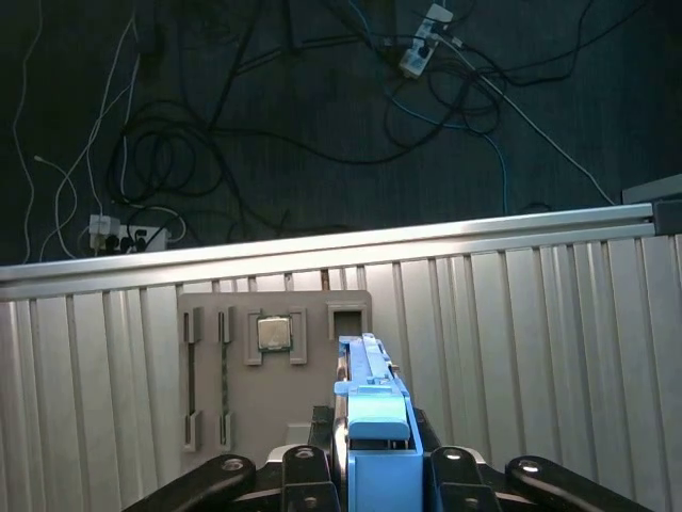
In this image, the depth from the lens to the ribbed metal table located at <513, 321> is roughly 468 millimetres.
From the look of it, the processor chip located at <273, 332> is 440 millimetres from the camera.
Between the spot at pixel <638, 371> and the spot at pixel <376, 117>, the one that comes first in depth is the spot at pixel <638, 371>.
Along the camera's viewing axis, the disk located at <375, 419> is 120 millimetres out.
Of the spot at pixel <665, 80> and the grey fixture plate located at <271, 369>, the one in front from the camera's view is the grey fixture plate located at <271, 369>.
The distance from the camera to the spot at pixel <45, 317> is 452 millimetres.
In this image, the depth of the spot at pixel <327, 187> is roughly 1303 millimetres.
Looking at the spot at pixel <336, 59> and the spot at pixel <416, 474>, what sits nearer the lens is the spot at pixel <416, 474>.
